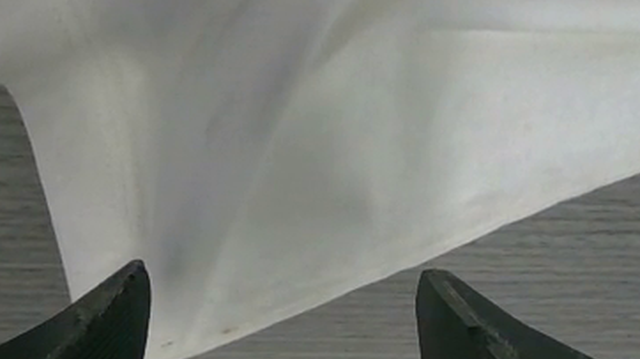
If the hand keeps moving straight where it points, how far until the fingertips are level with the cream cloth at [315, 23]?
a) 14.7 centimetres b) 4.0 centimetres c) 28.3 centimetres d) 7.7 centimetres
b

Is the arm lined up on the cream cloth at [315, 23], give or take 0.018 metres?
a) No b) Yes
a

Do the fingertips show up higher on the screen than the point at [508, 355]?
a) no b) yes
b

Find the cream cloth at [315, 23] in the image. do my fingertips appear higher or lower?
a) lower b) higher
a

